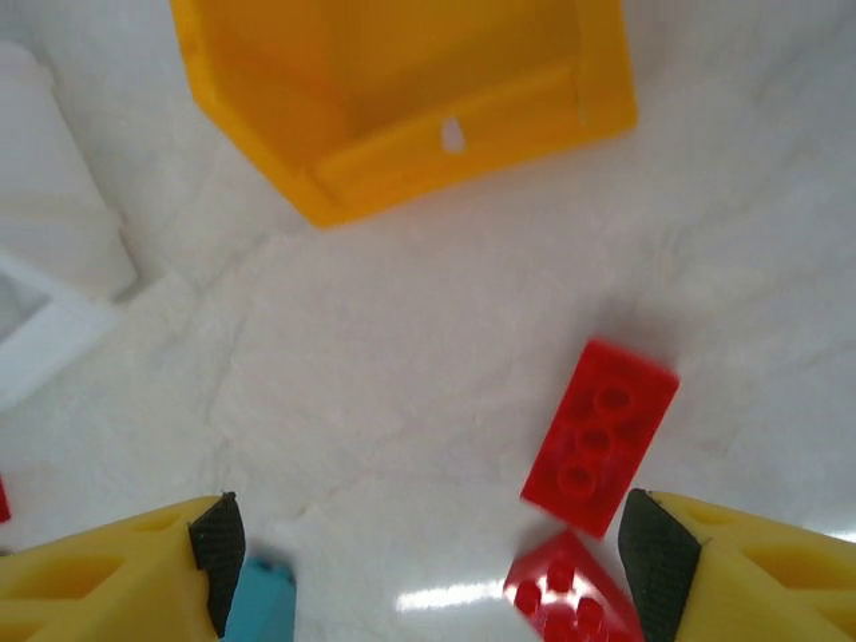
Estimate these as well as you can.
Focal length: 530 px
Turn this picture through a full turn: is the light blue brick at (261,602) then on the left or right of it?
Left

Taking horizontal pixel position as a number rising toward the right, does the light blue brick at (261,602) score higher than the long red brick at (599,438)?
No

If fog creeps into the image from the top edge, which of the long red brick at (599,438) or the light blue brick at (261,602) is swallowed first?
The long red brick

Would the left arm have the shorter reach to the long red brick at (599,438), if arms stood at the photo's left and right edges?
No

